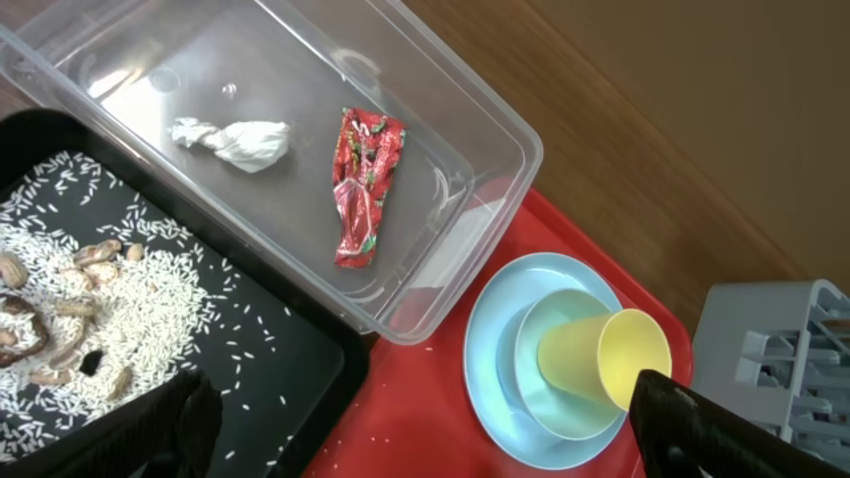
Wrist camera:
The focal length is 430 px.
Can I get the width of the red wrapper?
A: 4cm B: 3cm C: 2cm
A
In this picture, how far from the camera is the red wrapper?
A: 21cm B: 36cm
B
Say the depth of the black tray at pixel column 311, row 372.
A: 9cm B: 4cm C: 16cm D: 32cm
D
